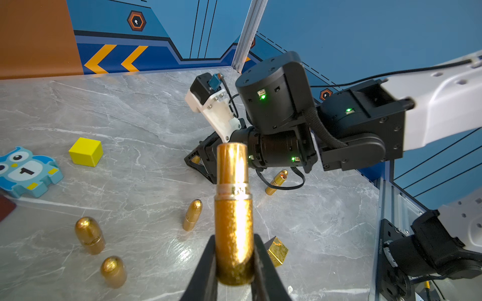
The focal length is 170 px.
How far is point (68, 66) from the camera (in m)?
0.396
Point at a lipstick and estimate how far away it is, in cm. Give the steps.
Location: (233, 216)
Edge pixels: (214, 214), (252, 213)
Size in the image = √((252 − 214)² + (214 − 213)²) = 38 px
Real size ≈ 1.7 cm
Distance = focal length × real size / size in the image = 170 × 1.7 / 38 = 7.6 cm
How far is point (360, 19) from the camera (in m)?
0.502
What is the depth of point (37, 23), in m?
0.326
